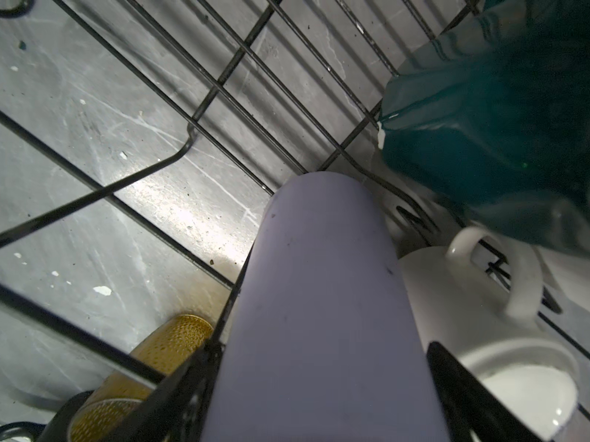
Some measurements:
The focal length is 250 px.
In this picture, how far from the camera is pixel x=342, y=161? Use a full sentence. In camera coordinates, pixel x=342, y=161 has a depth of 7.1 in.
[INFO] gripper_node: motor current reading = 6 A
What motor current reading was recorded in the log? 6 A
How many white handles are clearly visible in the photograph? There is one white handle clearly visible.
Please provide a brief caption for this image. Lilac tumbler at a wire rack
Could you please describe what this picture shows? The picture shows a smooth lilac object resembling a tumbler in front of a dark wire rack on a scuffed grey surface, with a white mug, a teal object and a golden-amber object nearby.
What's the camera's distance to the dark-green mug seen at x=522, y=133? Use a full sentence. The distance from the camera to the dark-green mug seen at x=522, y=133 is 2.2 in.
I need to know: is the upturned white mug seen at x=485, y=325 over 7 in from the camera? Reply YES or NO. NO
